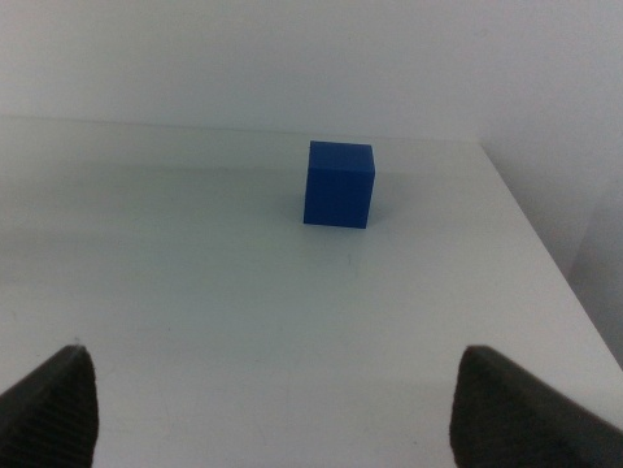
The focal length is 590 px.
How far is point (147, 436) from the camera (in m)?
0.304
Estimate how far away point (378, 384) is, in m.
0.337
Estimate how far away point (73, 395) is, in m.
0.102
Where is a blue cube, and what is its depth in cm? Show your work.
Pixel: (340, 164)
Endpoints: (336, 225), (343, 143)
Size in the image = √((343 − 336)² + (225 − 143)²) = 82 px
Real size ≈ 6.6 cm
Depth = focal length × real size ÷ size in the image = 590 × 6.6 ÷ 82 = 47.5 cm
